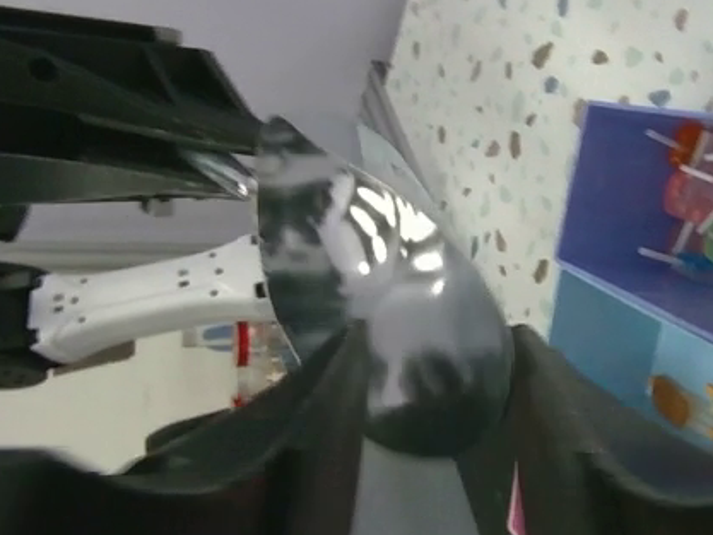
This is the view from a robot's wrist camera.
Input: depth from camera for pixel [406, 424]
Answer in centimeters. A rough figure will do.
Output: It's about 14cm away.
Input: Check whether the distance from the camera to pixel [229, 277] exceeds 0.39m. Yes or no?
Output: Yes.
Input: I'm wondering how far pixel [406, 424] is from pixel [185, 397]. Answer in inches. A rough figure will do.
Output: Estimated: 87in.
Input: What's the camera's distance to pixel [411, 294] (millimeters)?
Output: That's 151mm.
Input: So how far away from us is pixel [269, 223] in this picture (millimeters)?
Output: About 178mm.
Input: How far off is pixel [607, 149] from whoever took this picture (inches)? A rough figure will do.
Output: Its depth is about 11in.
